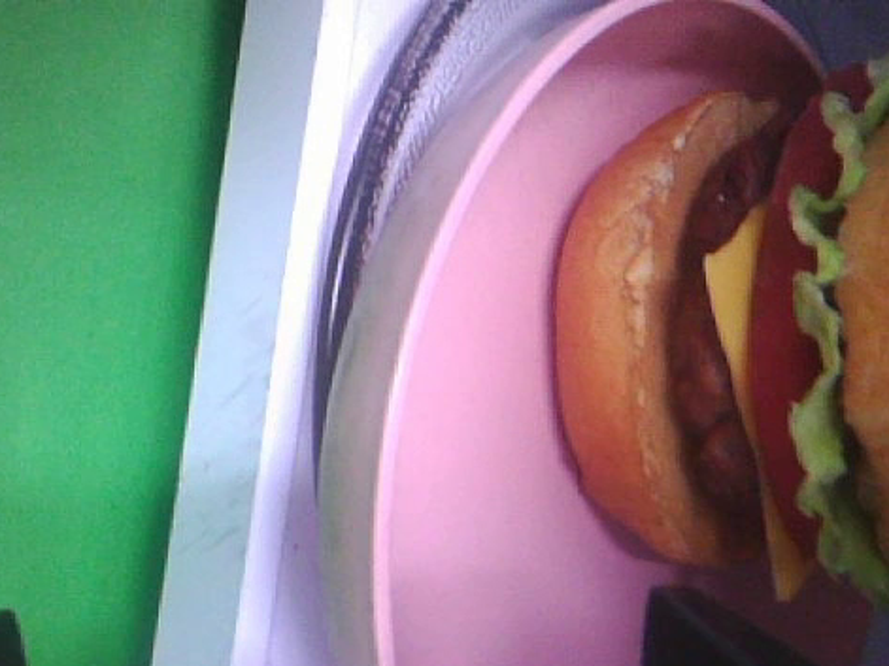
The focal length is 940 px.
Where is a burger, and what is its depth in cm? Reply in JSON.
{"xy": [740, 291], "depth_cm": 17.2}
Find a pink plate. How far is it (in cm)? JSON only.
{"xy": [487, 599], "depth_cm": 20.7}
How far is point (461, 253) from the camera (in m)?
0.19
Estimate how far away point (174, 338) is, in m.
0.21
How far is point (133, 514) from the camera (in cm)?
20.8
